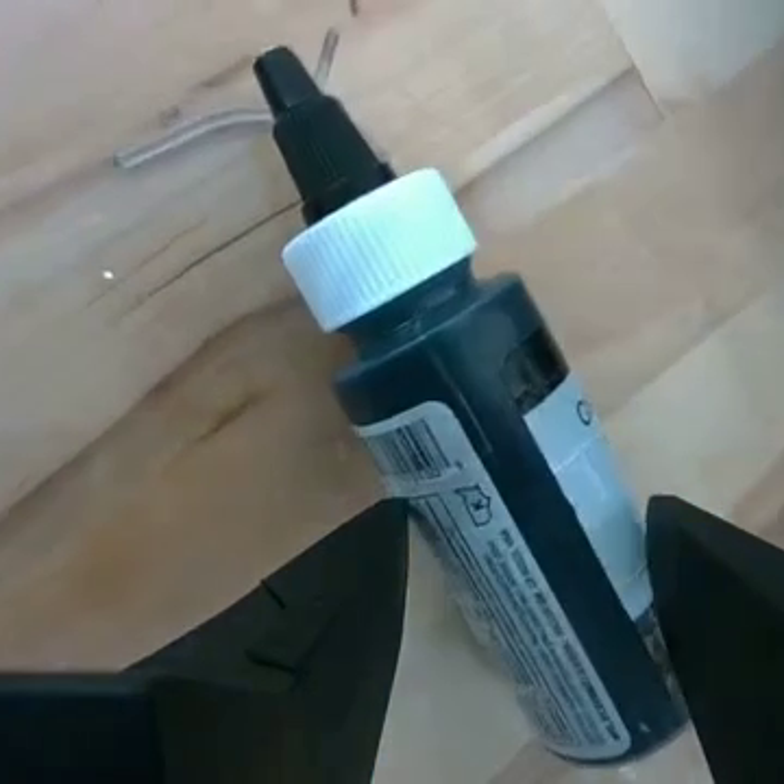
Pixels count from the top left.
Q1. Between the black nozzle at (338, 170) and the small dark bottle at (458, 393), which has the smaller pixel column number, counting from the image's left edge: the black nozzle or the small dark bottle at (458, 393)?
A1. the black nozzle

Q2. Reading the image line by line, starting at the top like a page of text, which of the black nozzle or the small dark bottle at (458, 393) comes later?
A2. the small dark bottle

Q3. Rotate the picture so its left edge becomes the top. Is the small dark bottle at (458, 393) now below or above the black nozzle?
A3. below

